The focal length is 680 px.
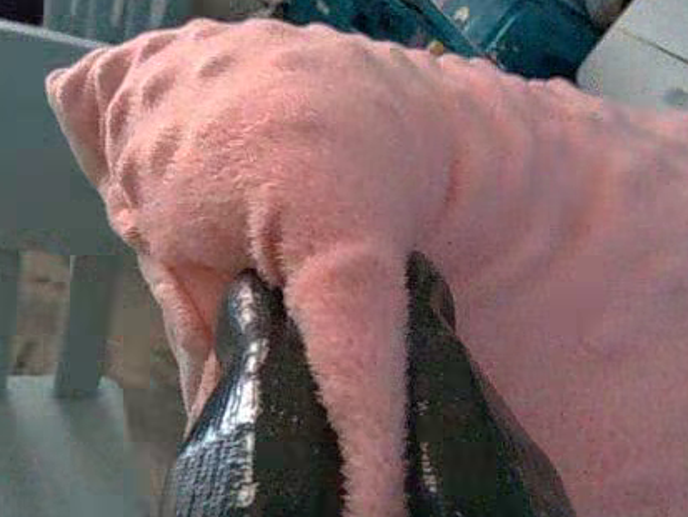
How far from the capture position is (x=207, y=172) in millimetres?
87

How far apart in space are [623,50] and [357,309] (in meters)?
0.88

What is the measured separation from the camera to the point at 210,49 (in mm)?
122

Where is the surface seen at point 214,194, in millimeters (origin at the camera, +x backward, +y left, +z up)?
(-85, 17, 8)

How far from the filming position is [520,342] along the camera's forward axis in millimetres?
116

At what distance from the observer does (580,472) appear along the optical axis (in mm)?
101

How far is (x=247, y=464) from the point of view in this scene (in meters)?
0.06

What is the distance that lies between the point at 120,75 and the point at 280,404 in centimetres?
11.1

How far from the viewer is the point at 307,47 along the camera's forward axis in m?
0.11

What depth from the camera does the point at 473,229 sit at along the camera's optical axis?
4.79 inches

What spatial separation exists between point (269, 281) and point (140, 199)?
0.04 meters

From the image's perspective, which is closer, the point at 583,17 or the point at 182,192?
the point at 182,192

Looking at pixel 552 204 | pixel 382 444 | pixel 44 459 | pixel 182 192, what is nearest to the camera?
pixel 382 444

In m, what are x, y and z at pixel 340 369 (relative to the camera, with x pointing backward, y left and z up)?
(-0.064, 0.000, -0.011)

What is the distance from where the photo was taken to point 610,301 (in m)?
0.12

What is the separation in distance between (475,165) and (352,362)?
7.3 centimetres

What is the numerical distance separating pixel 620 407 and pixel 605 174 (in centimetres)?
5.7

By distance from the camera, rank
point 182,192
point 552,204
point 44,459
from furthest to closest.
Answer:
1. point 44,459
2. point 552,204
3. point 182,192

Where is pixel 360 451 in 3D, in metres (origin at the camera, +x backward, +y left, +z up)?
(-0.061, -0.001, -0.017)

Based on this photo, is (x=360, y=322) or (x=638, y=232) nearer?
(x=360, y=322)

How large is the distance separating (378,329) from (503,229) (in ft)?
0.21

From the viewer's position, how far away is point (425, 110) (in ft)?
0.42

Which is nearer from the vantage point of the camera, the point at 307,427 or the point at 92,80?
the point at 307,427
